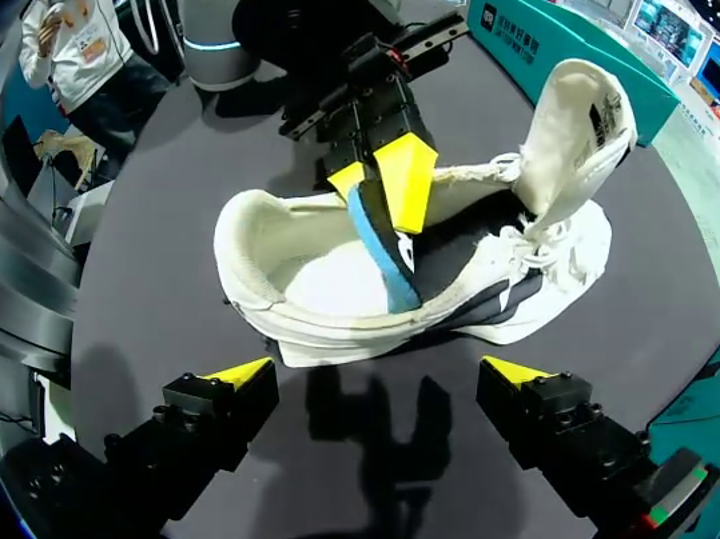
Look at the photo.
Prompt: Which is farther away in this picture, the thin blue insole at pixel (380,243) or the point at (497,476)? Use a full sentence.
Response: Checking the thin blue insole at pixel (380,243) against the point at (497,476), the farther from the camera turns out to be the point at (497,476).

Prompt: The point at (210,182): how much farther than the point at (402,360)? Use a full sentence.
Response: The front-to-back separation from the point at (402,360) back to the point at (210,182) is 7.2 cm.

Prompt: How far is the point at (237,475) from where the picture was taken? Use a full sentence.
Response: The point at (237,475) lies at roughly 15.5 cm from the camera.

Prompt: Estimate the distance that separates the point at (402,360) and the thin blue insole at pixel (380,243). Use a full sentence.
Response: The actual distance between the point at (402,360) and the thin blue insole at pixel (380,243) is close to 11.1 cm.

